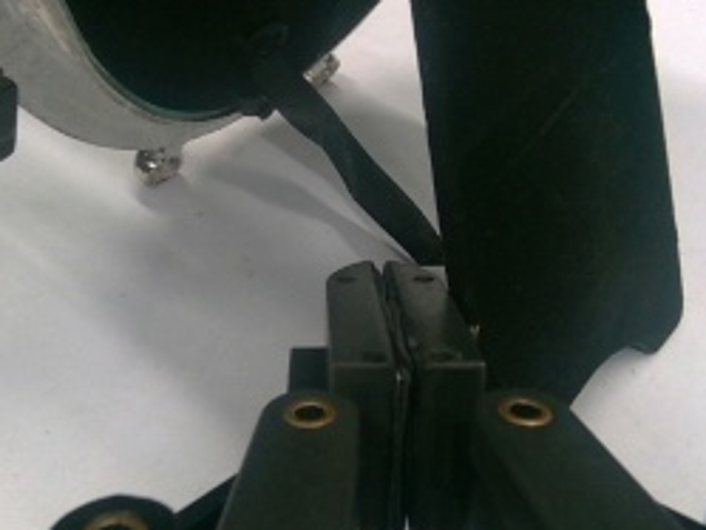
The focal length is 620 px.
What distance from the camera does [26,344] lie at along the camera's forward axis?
0.130 m

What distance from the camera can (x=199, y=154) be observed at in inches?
6.54

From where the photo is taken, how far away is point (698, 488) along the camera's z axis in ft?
0.388

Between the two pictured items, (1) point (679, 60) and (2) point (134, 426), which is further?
(1) point (679, 60)

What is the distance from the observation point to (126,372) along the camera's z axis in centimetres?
12.7

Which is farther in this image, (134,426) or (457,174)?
(134,426)

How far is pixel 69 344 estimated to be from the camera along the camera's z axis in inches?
5.13

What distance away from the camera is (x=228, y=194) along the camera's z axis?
15.8 cm

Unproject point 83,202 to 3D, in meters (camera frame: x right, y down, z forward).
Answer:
(-0.069, -0.016, 0.154)

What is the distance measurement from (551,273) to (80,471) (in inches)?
3.65

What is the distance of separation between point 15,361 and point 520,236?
10.6cm

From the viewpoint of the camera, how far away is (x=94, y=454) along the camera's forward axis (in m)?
0.116

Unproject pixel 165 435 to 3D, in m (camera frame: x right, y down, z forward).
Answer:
(-0.037, 0.034, 0.119)

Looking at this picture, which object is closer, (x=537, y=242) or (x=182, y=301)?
(x=537, y=242)

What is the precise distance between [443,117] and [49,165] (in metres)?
0.118

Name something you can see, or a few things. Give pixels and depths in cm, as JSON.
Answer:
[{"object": "stand", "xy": [542, 134], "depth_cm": 9.3}, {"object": "thin black strap", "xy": [353, 165], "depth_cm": 14.0}]

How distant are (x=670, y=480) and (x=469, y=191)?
0.252 feet

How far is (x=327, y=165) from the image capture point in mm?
165
